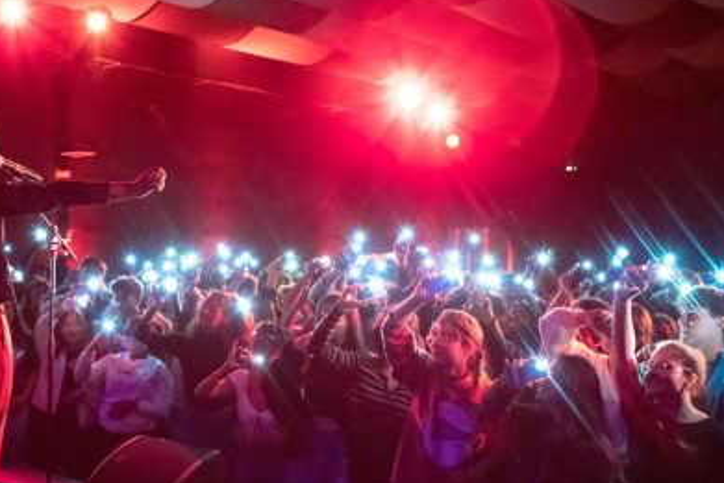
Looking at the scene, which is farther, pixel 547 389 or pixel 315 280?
pixel 315 280

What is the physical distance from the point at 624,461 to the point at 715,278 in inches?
179

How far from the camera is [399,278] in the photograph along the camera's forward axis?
27.3 feet

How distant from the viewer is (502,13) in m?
6.01

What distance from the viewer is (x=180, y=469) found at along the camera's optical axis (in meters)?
3.80

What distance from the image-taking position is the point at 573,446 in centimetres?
335

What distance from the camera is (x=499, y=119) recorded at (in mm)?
9801

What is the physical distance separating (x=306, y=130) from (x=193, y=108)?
191cm

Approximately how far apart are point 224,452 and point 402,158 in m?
7.53

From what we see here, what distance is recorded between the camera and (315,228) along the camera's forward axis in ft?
36.7

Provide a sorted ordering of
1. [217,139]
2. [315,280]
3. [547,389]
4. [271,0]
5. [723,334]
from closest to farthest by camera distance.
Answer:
1. [547,389]
2. [723,334]
3. [271,0]
4. [315,280]
5. [217,139]

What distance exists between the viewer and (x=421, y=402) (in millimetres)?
3744

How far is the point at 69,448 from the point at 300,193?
20.1 feet

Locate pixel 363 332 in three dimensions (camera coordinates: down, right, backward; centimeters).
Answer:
(54, 0, -488)

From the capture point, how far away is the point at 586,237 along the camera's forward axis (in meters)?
11.2

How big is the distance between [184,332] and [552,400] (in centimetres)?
343

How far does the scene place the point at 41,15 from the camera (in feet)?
19.9

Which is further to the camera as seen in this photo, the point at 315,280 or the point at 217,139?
the point at 217,139

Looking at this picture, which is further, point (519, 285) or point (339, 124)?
point (339, 124)

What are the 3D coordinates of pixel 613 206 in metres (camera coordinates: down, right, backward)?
(-0.47, 3.19, -10.80)

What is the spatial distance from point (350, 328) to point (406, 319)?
579 mm

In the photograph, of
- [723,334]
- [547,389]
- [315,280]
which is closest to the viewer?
[547,389]

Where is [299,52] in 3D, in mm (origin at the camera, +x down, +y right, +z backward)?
(-1805, -610, -7541)
